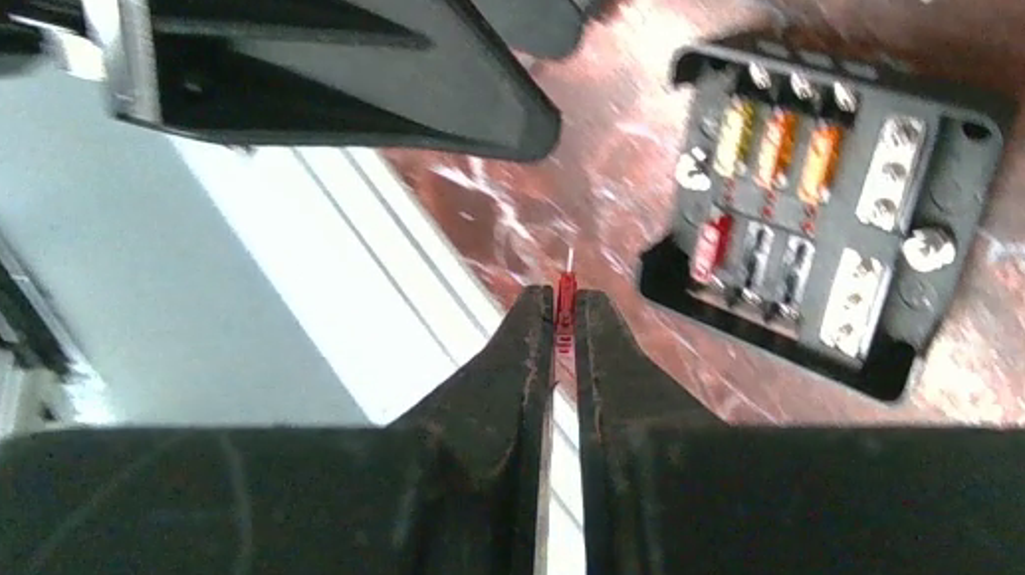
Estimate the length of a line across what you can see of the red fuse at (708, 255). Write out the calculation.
Physical size ≈ 2.1 cm
Opposite edges: (700, 281), (722, 215)
Apparent size = √((722 − 700)² + (281 − 215)²) = 70 px
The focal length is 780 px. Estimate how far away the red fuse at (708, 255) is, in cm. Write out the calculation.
Depth = focal length × physical size / apparent size = 780 × 2.1 / 70 = 23.4 cm
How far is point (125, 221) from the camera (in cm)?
52.8
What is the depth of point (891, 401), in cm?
20.9
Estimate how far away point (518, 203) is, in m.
0.313
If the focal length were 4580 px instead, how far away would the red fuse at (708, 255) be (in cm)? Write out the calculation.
Depth = focal length × physical size / apparent size = 4580 × 2.1 / 70 = 137.4 cm
